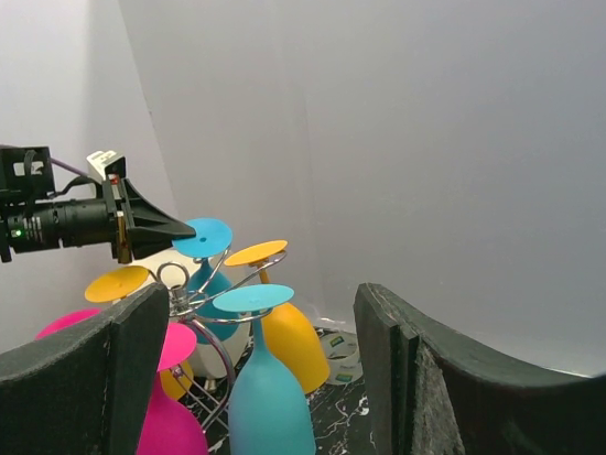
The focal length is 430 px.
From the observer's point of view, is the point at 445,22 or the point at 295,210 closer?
the point at 445,22

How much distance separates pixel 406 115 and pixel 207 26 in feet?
1.46

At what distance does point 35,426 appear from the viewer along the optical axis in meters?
0.06

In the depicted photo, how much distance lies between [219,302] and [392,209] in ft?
1.62

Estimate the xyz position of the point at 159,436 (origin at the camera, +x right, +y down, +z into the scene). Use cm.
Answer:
(-12.1, 17.6, 35.1)

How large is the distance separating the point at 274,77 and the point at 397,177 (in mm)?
304

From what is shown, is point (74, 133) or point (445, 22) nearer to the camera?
point (445, 22)

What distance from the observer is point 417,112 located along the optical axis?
0.73 metres

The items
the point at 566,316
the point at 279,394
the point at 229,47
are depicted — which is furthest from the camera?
the point at 229,47

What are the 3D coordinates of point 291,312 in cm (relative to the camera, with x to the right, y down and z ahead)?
(-1.4, 9.7, 49.4)

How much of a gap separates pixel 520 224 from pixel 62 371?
73.7 centimetres

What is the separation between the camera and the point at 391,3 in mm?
692

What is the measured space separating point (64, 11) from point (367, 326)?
3.255ft

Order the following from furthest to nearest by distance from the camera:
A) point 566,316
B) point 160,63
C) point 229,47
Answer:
point 160,63 → point 229,47 → point 566,316

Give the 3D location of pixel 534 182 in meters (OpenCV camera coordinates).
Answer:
(0.351, -0.068, 0.669)

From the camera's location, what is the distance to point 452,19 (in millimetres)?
656

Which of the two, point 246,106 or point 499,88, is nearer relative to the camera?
point 499,88

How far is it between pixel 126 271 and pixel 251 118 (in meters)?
0.49

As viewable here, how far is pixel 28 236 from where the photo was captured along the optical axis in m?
0.46

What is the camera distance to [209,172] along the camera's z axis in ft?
3.32

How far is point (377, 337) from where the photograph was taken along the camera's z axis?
11.8 centimetres

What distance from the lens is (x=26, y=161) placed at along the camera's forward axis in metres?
0.45

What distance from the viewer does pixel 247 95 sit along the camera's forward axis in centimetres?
88.6
